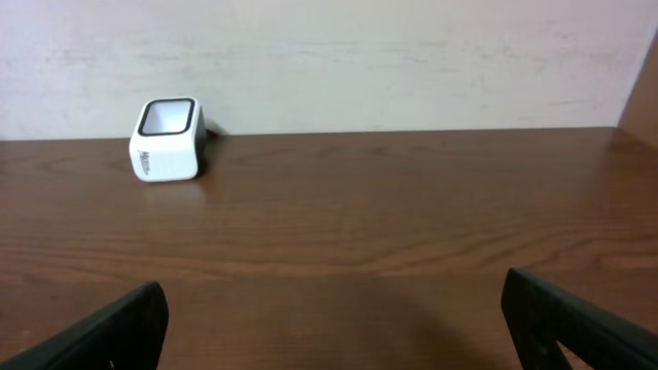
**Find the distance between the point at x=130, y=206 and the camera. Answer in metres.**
About 0.427 metres from the camera.

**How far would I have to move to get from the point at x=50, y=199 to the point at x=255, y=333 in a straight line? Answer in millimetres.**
I'd say 370 millimetres.

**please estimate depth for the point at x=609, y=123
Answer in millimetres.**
That's 613 millimetres.

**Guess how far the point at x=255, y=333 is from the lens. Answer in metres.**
It's 0.269 metres away.

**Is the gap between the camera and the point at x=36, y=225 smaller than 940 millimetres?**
Yep.

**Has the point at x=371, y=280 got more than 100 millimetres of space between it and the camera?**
Yep.

